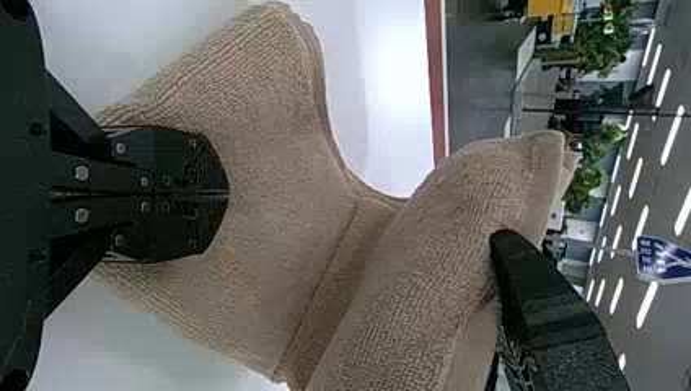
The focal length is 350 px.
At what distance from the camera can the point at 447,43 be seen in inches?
115.56

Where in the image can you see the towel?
[276,188]

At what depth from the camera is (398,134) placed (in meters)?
0.420

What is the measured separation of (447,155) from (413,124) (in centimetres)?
309.0

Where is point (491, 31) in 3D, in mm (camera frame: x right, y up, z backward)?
(1748, 1950, -4205)

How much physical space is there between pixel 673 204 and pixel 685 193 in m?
0.507

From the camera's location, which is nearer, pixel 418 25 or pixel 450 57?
pixel 418 25

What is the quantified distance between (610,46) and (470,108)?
5677 millimetres

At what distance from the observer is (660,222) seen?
659.3 centimetres

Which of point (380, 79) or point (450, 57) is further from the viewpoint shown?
point (450, 57)

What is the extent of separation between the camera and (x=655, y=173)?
7.537m

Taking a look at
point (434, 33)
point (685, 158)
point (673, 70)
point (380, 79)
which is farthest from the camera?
point (673, 70)

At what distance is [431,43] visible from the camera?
2613mm

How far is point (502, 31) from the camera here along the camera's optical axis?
473.5cm

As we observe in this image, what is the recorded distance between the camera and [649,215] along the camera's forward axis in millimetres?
7382

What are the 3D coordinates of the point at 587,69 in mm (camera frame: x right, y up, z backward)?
(5169, 2672, -7468)

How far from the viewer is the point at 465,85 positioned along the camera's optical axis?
357.7 centimetres

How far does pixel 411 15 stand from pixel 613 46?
920.2 cm
